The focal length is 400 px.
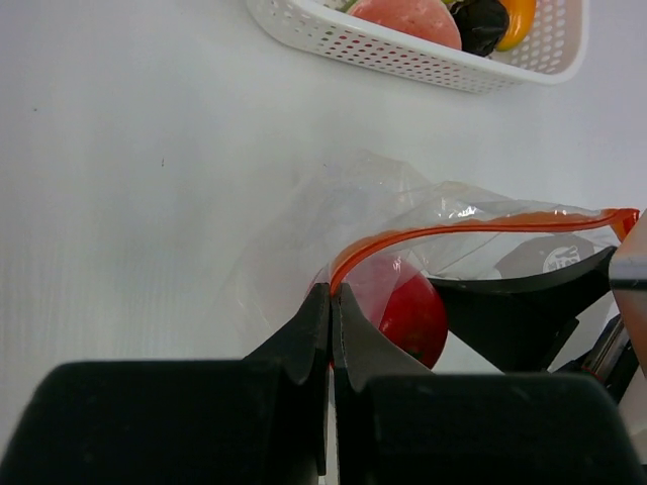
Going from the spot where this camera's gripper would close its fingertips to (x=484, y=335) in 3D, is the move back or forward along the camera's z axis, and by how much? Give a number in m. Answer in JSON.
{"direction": "forward", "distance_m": 0.073}

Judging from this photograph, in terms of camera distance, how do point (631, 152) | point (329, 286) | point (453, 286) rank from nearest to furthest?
1. point (329, 286)
2. point (453, 286)
3. point (631, 152)

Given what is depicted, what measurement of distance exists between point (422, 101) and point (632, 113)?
0.377 m

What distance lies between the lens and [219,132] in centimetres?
31.4

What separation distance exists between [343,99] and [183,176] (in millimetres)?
161

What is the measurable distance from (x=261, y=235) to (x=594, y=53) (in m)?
0.531

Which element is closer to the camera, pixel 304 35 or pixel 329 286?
pixel 329 286

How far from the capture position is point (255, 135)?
326 millimetres

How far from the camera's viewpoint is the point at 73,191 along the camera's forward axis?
27.0 cm

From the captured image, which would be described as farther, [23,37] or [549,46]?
[549,46]

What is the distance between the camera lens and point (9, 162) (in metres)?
0.256

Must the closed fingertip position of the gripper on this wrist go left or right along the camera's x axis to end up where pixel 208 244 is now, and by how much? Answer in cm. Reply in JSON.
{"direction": "left", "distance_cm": 9.4}

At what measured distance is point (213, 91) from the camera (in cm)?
31.4

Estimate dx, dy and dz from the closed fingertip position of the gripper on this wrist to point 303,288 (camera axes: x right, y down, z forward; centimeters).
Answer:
(-2.2, 1.9, 18.2)

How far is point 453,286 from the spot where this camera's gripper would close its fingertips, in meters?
0.099

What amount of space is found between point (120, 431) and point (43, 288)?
28.7 cm

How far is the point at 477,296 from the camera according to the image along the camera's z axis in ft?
0.692

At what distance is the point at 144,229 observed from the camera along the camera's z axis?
287 millimetres

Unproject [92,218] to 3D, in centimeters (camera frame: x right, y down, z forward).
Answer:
(-16.5, -1.7, 27.4)

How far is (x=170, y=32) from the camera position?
30.3 cm

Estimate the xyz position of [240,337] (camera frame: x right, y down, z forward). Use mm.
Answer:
(-70, 75, 312)

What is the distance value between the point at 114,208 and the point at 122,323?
0.082 meters

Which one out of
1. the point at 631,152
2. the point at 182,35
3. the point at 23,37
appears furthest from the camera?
the point at 631,152

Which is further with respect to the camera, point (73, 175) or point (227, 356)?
point (227, 356)

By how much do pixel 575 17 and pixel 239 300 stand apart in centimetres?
42.6

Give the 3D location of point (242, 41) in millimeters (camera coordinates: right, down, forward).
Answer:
(-72, -168, 327)

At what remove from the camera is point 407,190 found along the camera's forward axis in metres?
0.386
